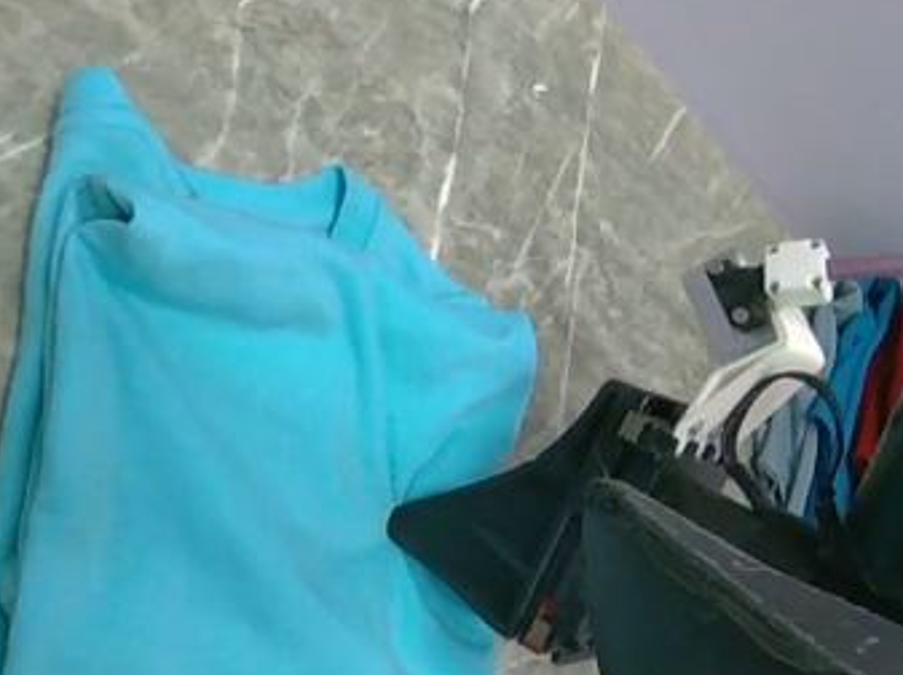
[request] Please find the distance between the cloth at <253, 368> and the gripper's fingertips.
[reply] approximately 0.234 metres
